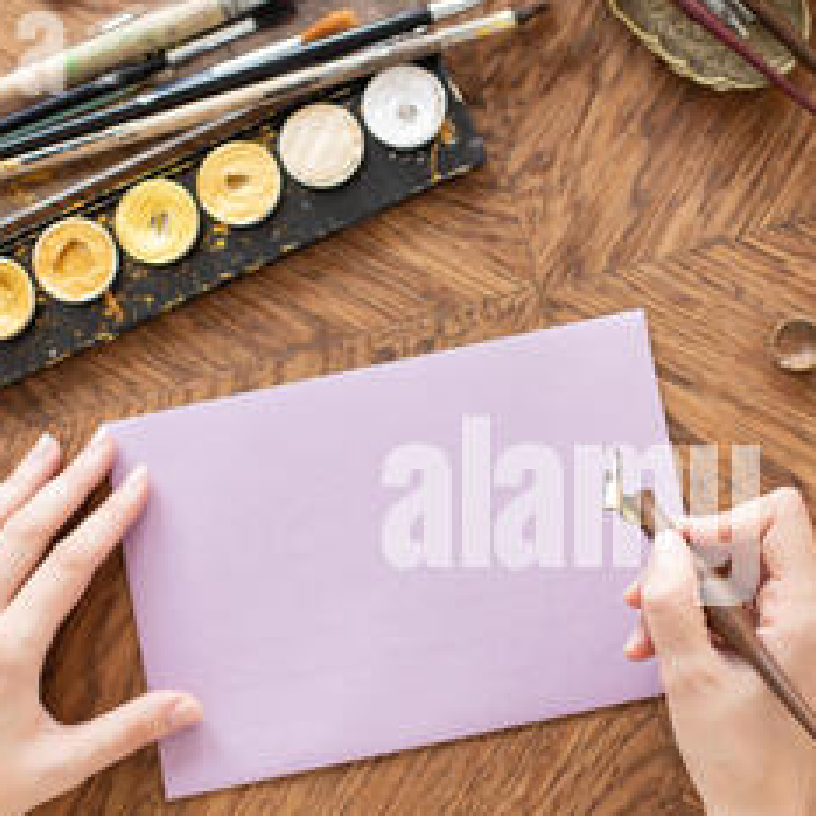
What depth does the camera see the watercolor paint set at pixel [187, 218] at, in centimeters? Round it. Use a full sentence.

The distance from the camera to the watercolor paint set at pixel [187, 218] is 63cm.

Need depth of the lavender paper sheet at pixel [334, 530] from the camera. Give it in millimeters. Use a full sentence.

The z-distance from the camera to the lavender paper sheet at pixel [334, 530] is 642mm.

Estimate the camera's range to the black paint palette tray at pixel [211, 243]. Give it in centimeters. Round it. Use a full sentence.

From the lens, the black paint palette tray at pixel [211, 243] is about 63cm away.

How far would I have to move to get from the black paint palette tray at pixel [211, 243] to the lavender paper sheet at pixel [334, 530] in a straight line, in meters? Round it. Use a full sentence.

The distance separating the black paint palette tray at pixel [211, 243] and the lavender paper sheet at pixel [334, 530] is roughly 0.12m.

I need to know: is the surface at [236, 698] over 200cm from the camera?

no

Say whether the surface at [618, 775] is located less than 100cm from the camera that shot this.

yes

